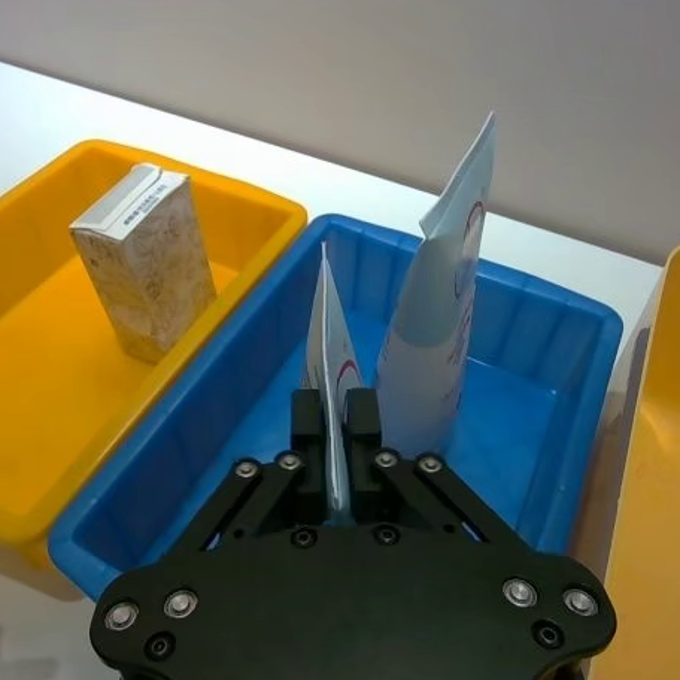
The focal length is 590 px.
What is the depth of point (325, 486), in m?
0.15
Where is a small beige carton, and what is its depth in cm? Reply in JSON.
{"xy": [136, 237], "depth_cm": 28.1}
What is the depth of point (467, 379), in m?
0.34
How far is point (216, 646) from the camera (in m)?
0.10
